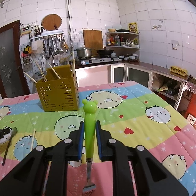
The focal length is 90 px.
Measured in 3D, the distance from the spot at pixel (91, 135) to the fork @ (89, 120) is 0.02 m.
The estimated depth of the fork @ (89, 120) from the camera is 0.11 m.
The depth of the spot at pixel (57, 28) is 1.18 m.
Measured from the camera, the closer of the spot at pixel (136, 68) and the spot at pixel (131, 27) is the spot at pixel (136, 68).
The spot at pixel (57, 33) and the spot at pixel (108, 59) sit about 1.00 m from each other.
